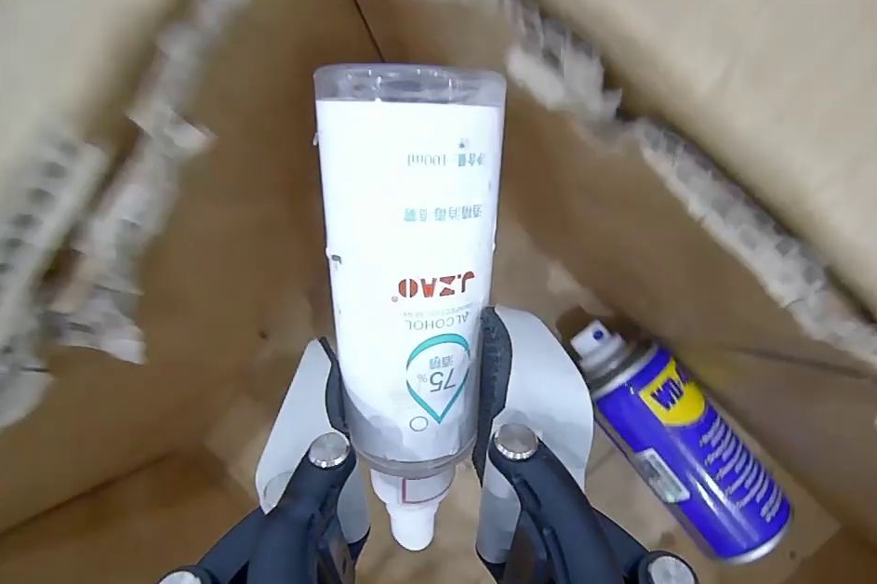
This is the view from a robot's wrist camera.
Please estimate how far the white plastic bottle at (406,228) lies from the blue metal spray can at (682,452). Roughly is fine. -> 15 cm
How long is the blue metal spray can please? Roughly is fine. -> 12 cm
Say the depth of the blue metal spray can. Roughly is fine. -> 18 cm
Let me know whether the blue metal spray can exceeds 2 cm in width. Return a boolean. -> True
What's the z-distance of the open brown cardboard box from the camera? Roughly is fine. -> 6 cm
